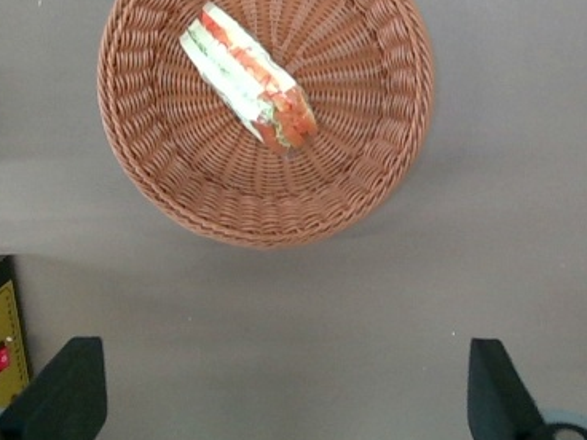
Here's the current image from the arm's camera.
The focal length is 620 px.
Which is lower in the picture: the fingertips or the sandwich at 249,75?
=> the fingertips
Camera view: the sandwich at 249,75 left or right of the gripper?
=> left
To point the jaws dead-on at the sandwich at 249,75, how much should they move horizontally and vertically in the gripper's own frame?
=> left 5.5 centimetres / up 5.6 centimetres
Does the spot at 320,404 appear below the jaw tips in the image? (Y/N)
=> Y
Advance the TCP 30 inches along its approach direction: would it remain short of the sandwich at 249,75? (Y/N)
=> N
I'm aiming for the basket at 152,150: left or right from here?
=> left
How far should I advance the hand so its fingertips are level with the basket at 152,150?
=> 41.2 centimetres
